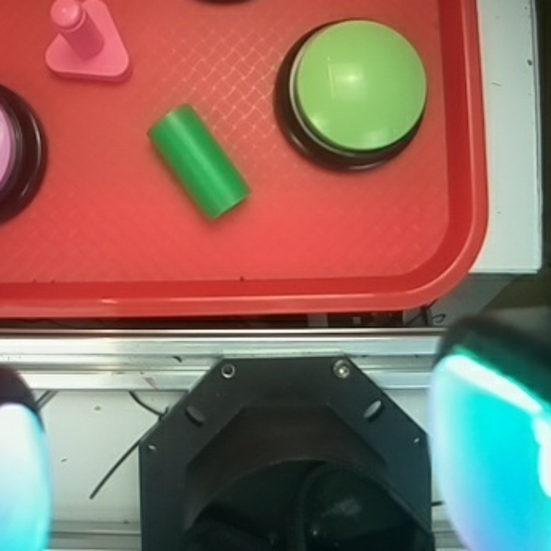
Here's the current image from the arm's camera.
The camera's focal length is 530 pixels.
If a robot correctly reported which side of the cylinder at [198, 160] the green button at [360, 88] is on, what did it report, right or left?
right
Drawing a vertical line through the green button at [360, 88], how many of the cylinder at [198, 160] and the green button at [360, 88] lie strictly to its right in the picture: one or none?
none
